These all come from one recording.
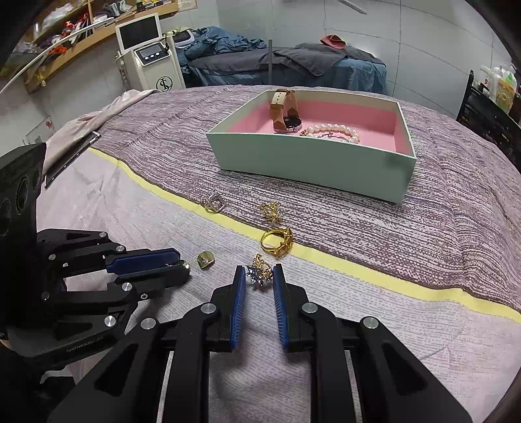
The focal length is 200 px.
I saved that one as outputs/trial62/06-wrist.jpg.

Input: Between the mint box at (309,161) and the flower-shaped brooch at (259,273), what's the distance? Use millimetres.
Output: roughly 100 mm
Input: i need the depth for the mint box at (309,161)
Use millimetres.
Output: roughly 162 mm
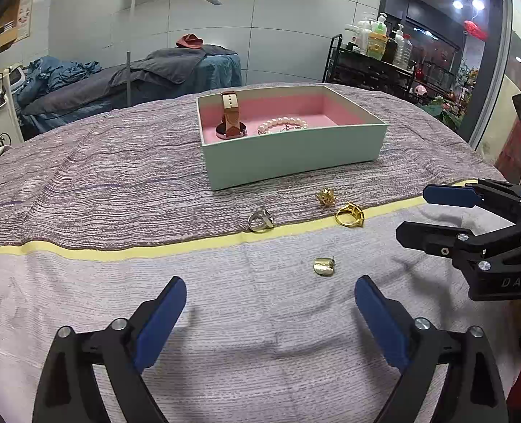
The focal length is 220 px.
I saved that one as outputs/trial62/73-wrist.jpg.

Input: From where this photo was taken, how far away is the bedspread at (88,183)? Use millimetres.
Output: roughly 204 mm
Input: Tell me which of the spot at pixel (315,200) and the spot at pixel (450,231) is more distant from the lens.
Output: the spot at pixel (315,200)
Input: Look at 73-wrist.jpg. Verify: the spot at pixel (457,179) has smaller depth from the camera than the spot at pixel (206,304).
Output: no
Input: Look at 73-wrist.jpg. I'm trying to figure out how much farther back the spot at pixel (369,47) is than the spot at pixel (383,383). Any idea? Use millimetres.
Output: roughly 562 mm
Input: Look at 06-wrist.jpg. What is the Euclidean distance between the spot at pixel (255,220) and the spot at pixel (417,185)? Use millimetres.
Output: roughly 167 mm
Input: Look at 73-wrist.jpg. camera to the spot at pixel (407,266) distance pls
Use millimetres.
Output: roughly 136 mm
